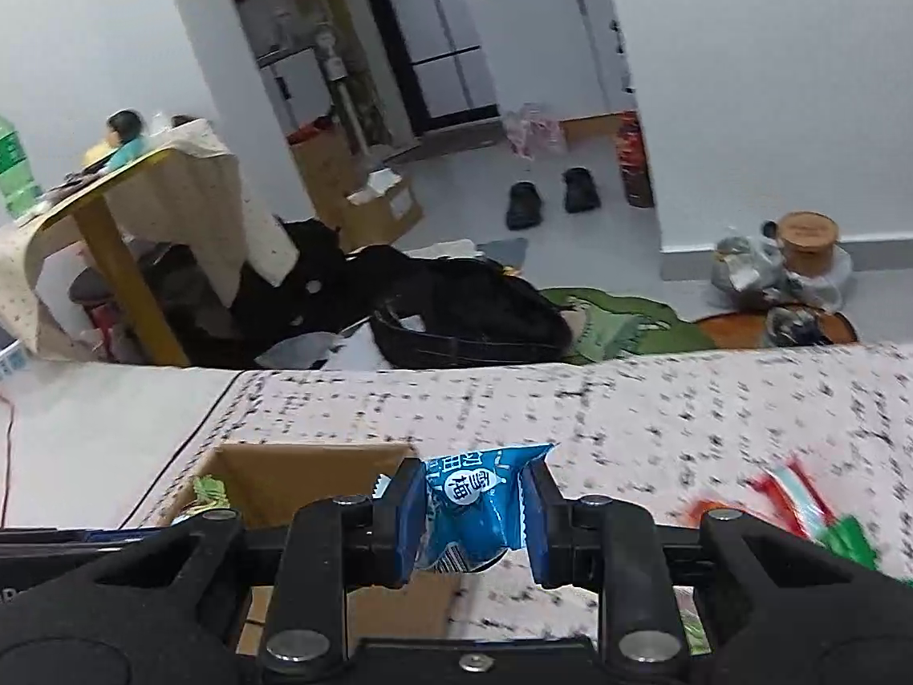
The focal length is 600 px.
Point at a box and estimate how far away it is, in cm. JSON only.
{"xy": [380, 211], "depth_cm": 200.3}
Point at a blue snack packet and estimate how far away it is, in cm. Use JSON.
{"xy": [474, 489], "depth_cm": 12.3}
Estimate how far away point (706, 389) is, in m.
0.406
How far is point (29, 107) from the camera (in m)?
1.309
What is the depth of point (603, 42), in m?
2.216
